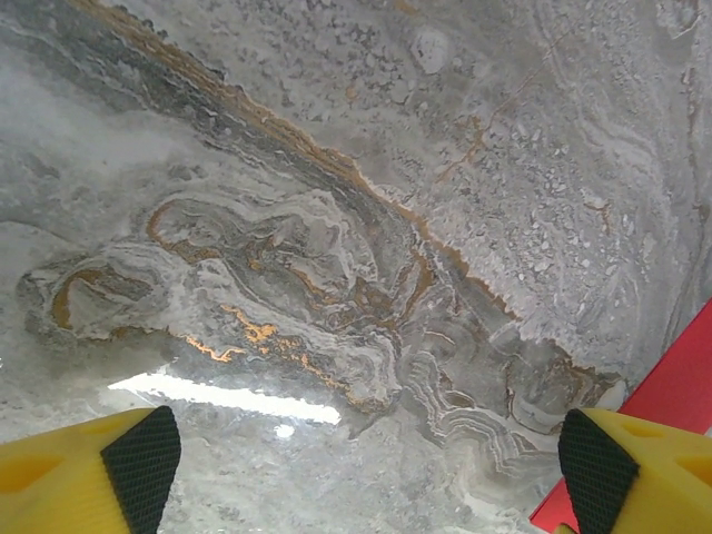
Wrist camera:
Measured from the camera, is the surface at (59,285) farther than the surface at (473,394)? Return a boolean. false
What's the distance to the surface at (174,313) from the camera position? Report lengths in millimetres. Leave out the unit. 105
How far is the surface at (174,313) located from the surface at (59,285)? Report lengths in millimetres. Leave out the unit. 24
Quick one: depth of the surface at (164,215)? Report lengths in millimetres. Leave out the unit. 97
